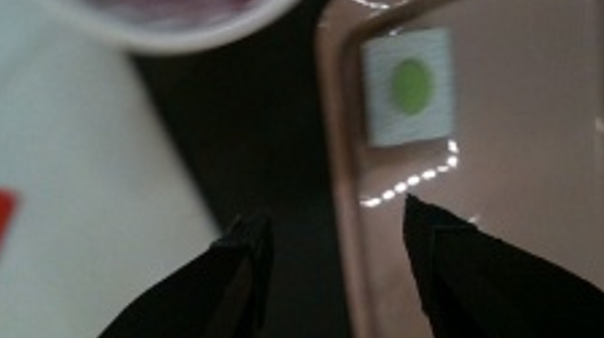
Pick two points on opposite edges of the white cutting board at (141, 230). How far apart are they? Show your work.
Actual size ~ 12.5 cm
Endpoints: (9, 230), (216, 230)
Apparent size = 216 - 9 = 207 px
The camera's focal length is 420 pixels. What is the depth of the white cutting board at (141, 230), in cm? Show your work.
Depth = focal length * actual size / apparent size = 420 * 12.5 / 207 = 25.4 cm
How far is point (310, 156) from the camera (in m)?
0.236
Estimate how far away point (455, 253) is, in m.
0.104
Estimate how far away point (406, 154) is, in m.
0.233
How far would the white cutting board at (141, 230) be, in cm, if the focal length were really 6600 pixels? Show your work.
Depth = focal length * actual size / apparent size = 6600 * 12.5 / 207 = 398.6 cm
